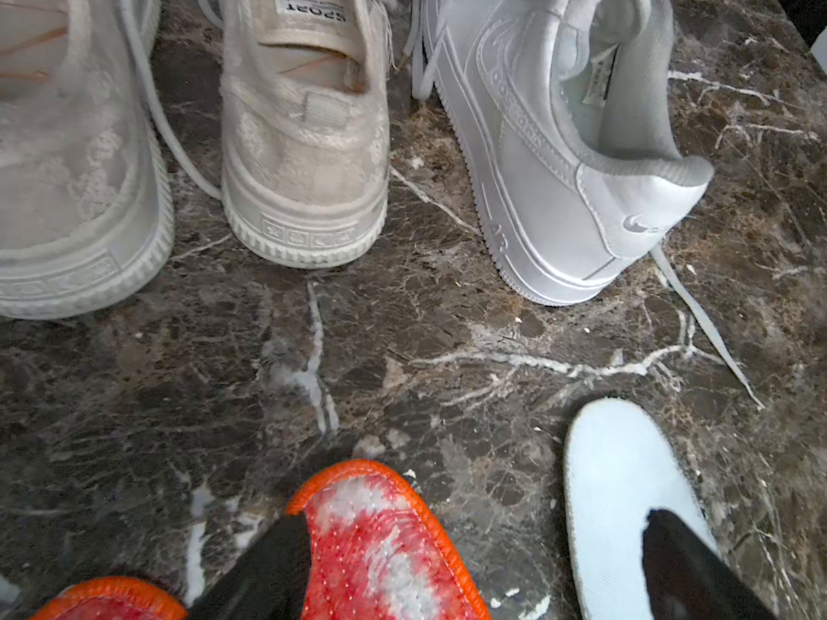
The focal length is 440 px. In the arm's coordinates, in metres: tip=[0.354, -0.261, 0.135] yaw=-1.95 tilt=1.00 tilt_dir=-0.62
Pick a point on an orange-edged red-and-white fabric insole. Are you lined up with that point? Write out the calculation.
Orange-edged red-and-white fabric insole: at (389, 580)
Where the gripper would land if it went straight down: (379, 530)
Gap right in the image ≈ 0.004 m
Gap up in the image ≈ -0.017 m
Image right, in the arm's axes = (cos(yaw), sin(yaw)) = (cos(-1.95), sin(-1.95)) = (-0.370, -0.929)
Image up, in the arm's axes = (-sin(yaw), cos(yaw)) = (0.929, -0.370)
Move = gap right × image right + gap up × image up = 0.004 × (-0.370, -0.929) + (-0.017) × (0.929, -0.370) = (-0.017, 0.003) m
Target = tip + move = (0.354, -0.261) + (-0.017, 0.003) = (0.337, -0.258) m
Distance to move = √((-0.017)² + 0.003²) = 0.017 m
Lined up (within 0.02 m)? 0.017 < 0.02, so yes
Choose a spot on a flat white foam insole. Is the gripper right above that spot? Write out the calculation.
Flat white foam insole: at (607, 498)
Where the gripper would land if it went straight down: (379, 530)
Gap right in the image ≈ 0.112 m
Gap up in the image ≈ 0.013 m
Image right, in the arm's axes = (cos(yaw), sin(yaw)) = (cos(-1.95), sin(-1.95)) = (-0.370, -0.929)
Image up, in the arm's axes = (-sin(yaw), cos(yaw)) = (0.929, -0.370)
Move = gap right × image right + gap up × image up = 0.112 × (-0.370, -0.929) + 0.013 × (0.929, -0.370) = (-0.029, -0.109) m
Target = tip + move = (0.354, -0.261) + (-0.029, -0.109) = (0.325, -0.370) m
Distance to move = √((-0.029)² + (-0.109)²) = 0.113 m
Lined up (within 0.02 m)? 0.113 ≥ 0.02, so no
